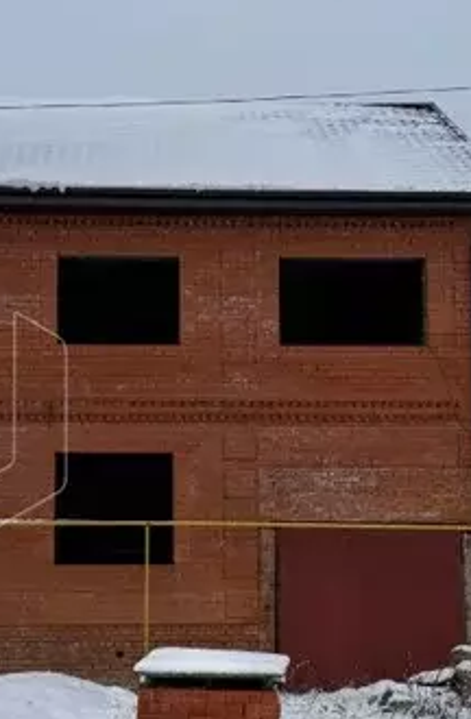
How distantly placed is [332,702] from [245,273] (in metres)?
5.31

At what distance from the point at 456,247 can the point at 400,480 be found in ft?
9.86

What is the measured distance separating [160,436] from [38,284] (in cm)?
240

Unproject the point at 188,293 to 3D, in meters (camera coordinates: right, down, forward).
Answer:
(-0.59, -0.82, 15.03)

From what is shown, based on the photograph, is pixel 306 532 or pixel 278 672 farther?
pixel 306 532

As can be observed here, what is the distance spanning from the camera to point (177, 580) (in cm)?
1427

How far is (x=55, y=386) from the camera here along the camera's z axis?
14632 millimetres

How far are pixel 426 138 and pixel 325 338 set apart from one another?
10.8 feet

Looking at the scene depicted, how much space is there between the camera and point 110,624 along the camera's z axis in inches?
556

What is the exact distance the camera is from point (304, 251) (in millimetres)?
15271

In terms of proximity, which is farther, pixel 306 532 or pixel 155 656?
pixel 306 532

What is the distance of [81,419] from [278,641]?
3567mm

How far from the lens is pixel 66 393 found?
14633 millimetres

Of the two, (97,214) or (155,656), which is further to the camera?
(97,214)

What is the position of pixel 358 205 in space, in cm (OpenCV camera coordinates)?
(149, -187, 1510)

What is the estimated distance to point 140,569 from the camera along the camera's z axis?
1422 cm

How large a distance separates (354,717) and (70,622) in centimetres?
400

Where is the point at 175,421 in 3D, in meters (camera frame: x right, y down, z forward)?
(-0.73, 0.76, 14.70)

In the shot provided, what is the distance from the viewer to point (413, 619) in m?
14.7

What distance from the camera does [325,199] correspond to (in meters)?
14.9

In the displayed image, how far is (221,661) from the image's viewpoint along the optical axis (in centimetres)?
690
